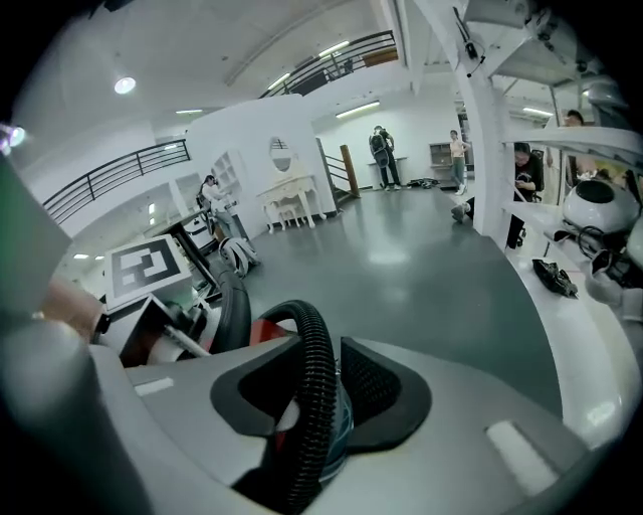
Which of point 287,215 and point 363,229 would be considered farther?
point 287,215

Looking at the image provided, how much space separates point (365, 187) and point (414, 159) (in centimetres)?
158.9

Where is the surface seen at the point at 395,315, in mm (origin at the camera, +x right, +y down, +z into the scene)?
(352, 251, 654)

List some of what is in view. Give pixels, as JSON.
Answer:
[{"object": "thin black ribbed vacuum hose", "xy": [313, 373]}]

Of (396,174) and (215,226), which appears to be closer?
(215,226)

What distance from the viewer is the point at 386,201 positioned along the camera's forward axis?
259.1cm

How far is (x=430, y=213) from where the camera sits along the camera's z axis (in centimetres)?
157.1

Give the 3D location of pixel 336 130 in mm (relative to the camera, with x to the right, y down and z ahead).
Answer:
(449, -3786, 3571)

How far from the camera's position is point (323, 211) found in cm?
259.1

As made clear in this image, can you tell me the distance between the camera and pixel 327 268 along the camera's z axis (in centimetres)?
122.3

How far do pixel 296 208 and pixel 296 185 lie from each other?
1.591 ft

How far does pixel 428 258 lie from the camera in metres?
0.917

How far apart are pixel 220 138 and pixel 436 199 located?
4.477 metres

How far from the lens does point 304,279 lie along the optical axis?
1184 mm

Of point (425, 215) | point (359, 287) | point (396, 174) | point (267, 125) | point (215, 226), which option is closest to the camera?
point (359, 287)

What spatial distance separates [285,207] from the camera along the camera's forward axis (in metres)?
2.478

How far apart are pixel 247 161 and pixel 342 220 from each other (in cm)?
229.8

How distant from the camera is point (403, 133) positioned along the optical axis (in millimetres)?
3027
